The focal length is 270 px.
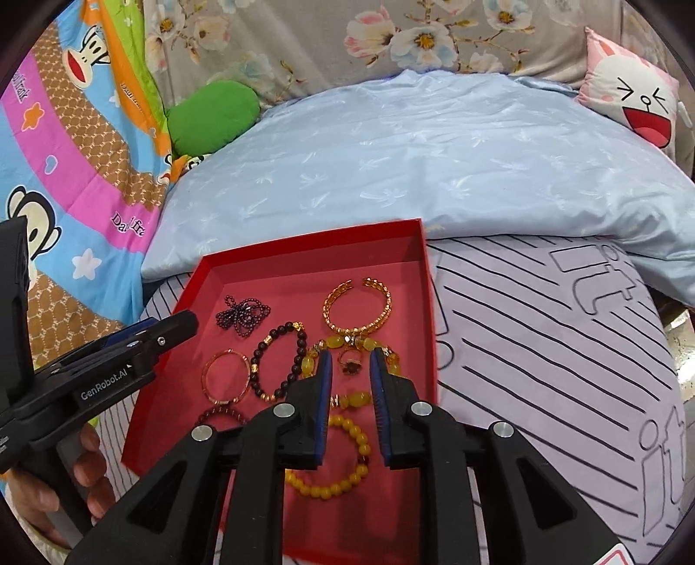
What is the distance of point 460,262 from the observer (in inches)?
8.99

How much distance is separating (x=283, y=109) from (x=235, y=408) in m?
0.906

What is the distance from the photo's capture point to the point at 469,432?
0.230ft

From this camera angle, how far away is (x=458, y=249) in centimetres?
23.8

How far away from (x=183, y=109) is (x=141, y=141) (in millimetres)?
265

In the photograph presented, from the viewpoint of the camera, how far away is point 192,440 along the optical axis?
60 mm

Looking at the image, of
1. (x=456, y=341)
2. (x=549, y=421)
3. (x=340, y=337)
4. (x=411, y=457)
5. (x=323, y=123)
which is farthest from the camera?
(x=323, y=123)

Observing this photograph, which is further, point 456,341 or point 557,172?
point 557,172

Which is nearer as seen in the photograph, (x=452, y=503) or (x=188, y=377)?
(x=452, y=503)

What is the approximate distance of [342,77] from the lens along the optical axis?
0.711 m

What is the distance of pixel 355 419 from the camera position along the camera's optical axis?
0.170 meters

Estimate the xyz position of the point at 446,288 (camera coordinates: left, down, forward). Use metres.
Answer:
(-0.082, -0.004, 0.216)

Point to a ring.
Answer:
(350, 363)

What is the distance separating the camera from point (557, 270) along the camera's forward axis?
19.3 centimetres

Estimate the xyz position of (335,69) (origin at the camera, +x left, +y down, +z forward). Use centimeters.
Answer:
(4.7, -76.0, 68.5)

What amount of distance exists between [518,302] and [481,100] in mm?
568

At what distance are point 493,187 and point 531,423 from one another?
0.226 m

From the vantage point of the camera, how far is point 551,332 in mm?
162
